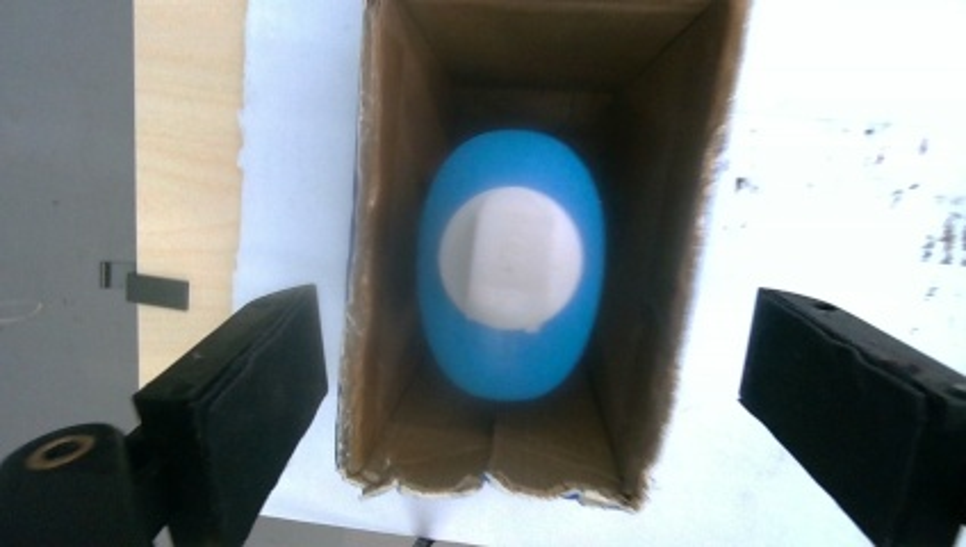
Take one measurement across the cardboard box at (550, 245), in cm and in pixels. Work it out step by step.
Real span ≈ 9.6 cm
Endpoints: (357, 232), (693, 255)
Span in the image = √((693 − 357)² + (255 − 232)²) = 337 px
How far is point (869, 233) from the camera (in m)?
0.29
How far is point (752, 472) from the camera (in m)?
0.32
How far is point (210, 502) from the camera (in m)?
0.06
